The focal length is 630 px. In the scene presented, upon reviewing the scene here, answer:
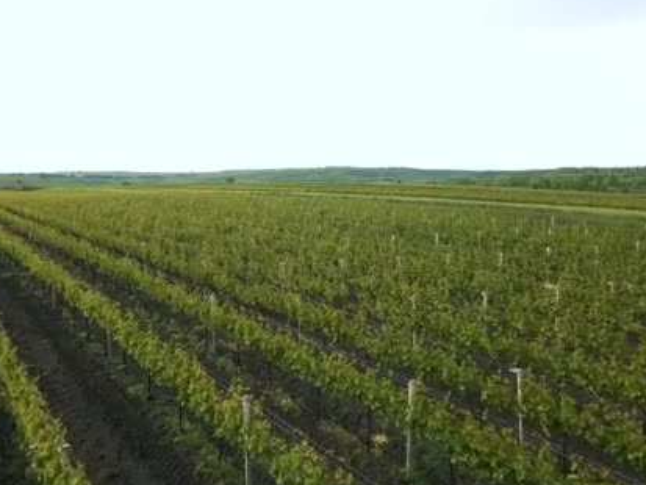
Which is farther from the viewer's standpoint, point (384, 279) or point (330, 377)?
point (384, 279)

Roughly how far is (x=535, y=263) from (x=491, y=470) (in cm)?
1924

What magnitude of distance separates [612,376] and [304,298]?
39.5 feet

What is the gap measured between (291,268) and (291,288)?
200 cm

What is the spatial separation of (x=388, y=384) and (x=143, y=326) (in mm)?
10239

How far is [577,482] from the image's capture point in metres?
8.71

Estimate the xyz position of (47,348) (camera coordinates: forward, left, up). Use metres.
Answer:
(17.61, 7.88, -3.02)

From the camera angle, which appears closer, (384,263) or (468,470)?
(468,470)

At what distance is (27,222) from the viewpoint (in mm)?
44776

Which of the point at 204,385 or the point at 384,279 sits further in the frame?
the point at 384,279

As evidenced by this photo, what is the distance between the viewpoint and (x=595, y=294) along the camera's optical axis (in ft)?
67.2

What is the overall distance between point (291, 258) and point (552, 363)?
53.8 feet

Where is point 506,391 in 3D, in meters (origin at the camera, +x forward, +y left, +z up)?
(11.96, -3.45, -2.83)

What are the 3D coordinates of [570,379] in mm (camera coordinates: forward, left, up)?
(14537, -5654, -3138)

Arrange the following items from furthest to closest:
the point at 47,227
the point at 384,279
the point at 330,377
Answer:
the point at 47,227, the point at 384,279, the point at 330,377

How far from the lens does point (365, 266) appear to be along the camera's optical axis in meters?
27.6

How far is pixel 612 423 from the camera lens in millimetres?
11559

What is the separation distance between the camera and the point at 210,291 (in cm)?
2438

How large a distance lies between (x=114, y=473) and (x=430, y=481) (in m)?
5.51

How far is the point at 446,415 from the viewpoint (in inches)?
418

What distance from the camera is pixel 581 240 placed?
32506mm

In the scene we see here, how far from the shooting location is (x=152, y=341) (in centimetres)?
1458

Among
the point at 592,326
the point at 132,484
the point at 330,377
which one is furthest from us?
the point at 592,326
